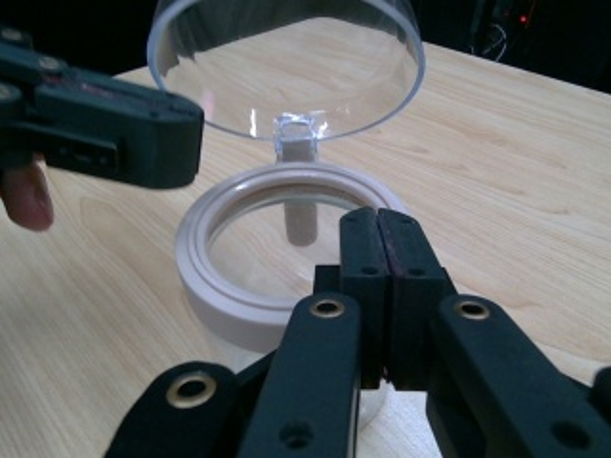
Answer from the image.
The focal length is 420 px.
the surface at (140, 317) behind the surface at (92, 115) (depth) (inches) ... 4.6
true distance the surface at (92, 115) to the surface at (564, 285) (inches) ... 9.6
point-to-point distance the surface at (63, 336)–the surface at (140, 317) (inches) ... 1.5
